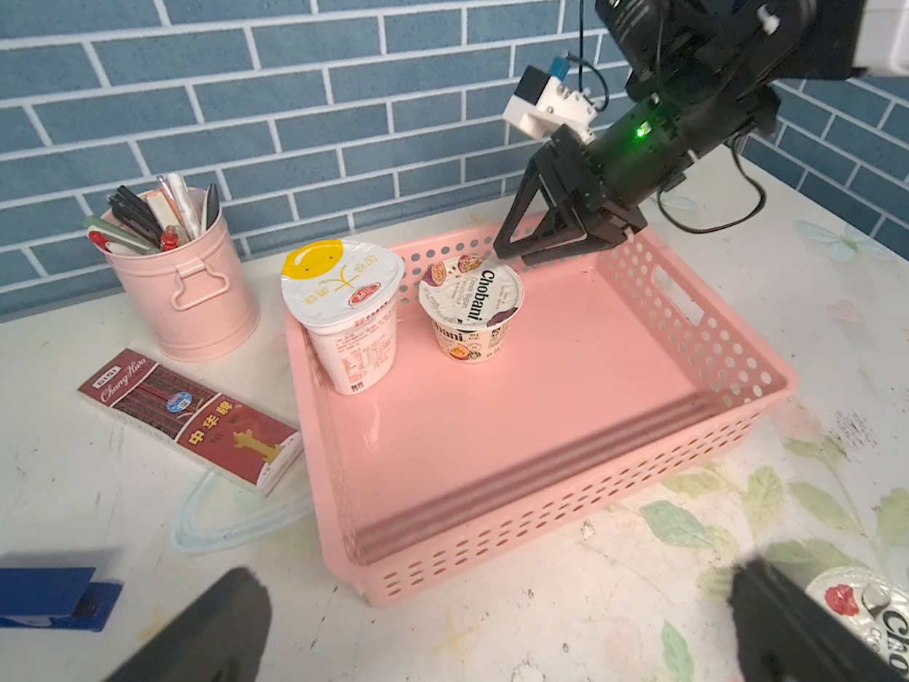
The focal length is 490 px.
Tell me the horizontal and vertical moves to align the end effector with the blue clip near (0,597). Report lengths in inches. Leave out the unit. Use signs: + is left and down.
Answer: (11.6, 7.6)
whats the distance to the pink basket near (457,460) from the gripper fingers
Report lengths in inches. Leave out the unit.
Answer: 11.8
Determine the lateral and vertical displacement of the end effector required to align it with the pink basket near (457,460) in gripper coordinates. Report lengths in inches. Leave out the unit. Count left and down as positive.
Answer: (1.2, 7.7)
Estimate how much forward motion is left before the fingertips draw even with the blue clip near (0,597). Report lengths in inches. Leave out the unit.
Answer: 4.7
